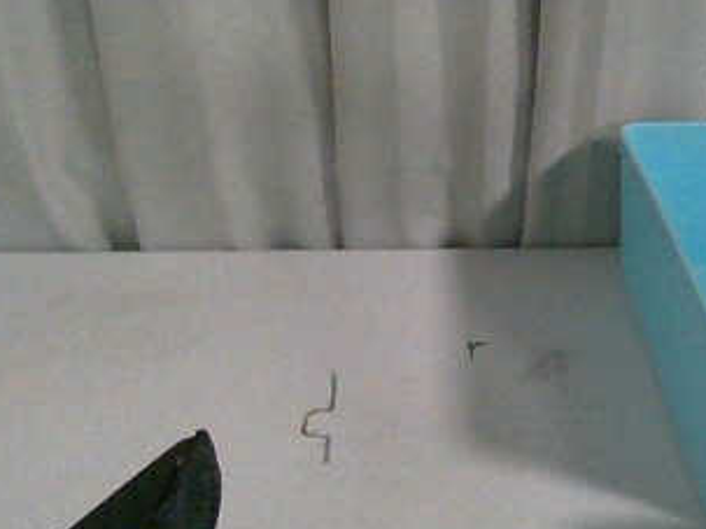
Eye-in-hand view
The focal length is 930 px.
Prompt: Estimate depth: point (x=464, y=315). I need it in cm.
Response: 56.0 cm from the camera.

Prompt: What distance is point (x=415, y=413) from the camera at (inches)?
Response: It's 19.3 in away.

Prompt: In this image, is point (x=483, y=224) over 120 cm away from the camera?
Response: no

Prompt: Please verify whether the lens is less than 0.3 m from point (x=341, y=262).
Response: no

